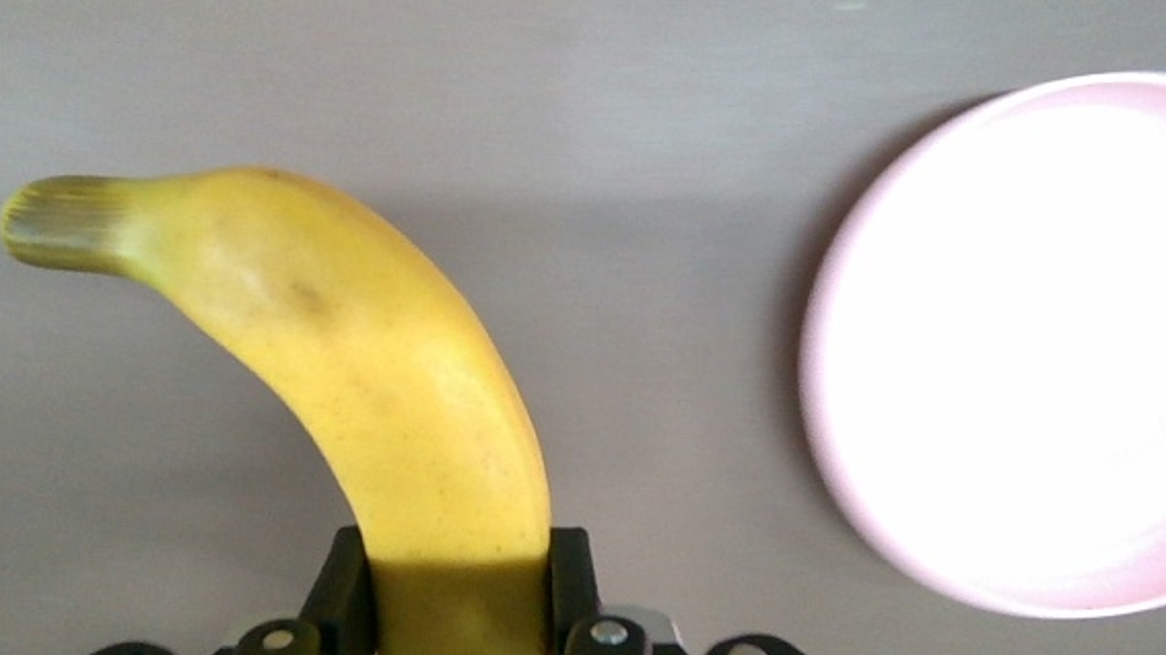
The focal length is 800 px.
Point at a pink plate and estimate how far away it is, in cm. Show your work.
Pixel: (985, 353)
Endpoints: (984, 104), (984, 606)
Size in pixels = 606 − 104 = 502 px
Real size ≈ 18.4 cm
Depth = focal length × real size / size in pixels = 800 × 18.4 / 502 = 29.3 cm
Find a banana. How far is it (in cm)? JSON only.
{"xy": [275, 260], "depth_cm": 13.4}
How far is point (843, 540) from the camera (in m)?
0.32
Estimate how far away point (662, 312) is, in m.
0.30
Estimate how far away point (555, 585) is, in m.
0.14
